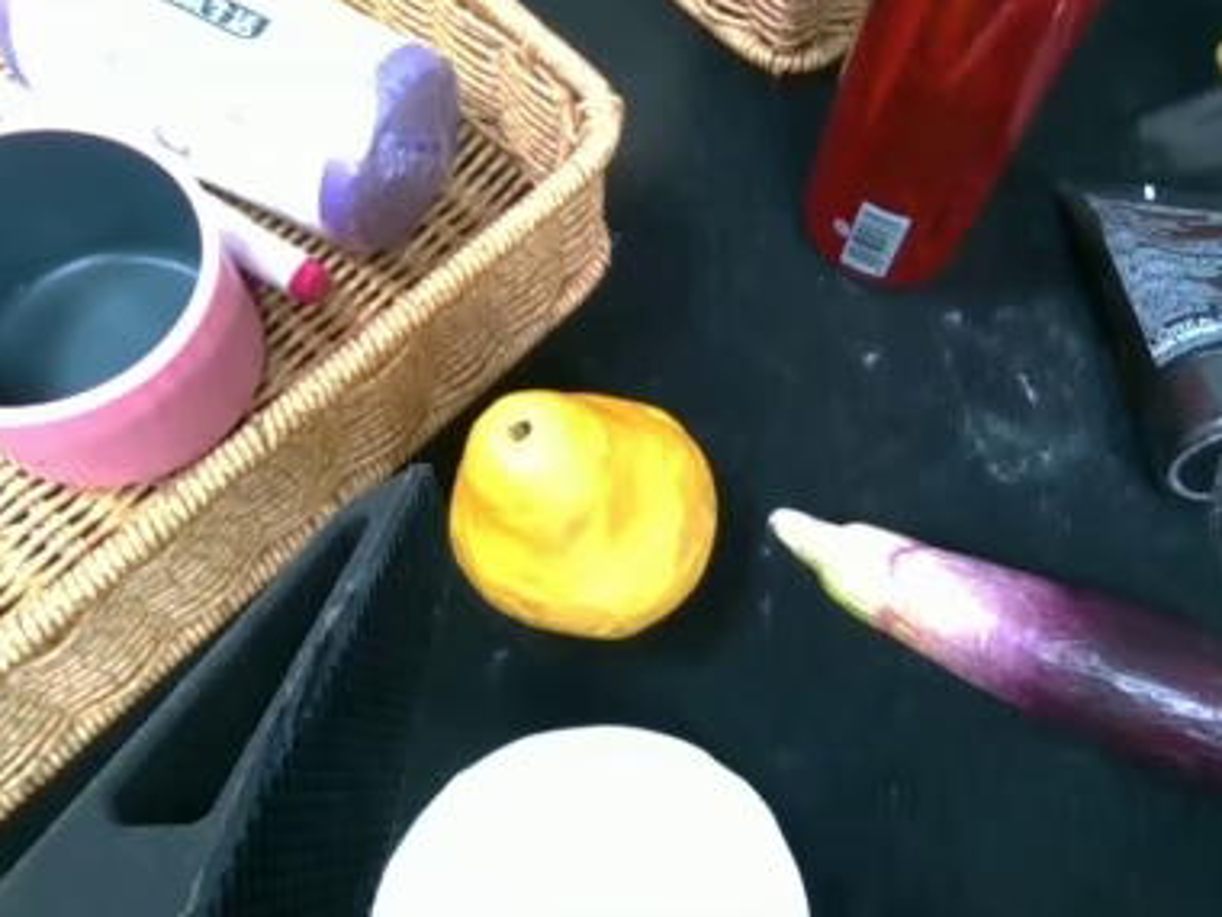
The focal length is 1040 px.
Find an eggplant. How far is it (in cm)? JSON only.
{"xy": [1146, 686], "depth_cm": 29.0}
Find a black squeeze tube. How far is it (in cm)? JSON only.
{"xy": [1168, 255], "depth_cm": 35.6}
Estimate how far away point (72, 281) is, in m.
0.309
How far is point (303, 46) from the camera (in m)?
0.283
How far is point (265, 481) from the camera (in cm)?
26.1
